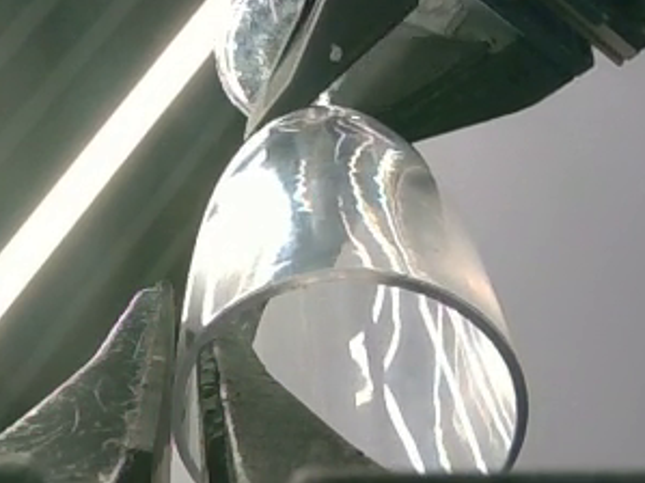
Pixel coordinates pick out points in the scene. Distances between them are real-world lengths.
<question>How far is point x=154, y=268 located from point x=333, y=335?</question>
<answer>About 2.213 metres</answer>
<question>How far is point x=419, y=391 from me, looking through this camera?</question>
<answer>About 0.163 metres</answer>
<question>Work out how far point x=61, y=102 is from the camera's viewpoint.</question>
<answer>About 1.886 metres</answer>
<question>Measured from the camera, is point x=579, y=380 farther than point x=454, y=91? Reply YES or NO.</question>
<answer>YES</answer>
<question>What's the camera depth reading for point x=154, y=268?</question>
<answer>About 2.328 metres</answer>
